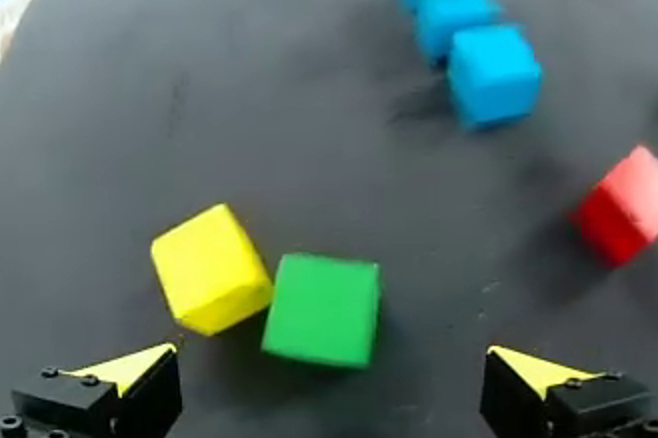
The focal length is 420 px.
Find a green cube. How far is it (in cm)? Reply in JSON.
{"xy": [323, 309], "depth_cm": 12.3}
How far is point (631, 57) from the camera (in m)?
0.190
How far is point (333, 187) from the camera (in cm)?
17.4
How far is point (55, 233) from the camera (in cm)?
18.1
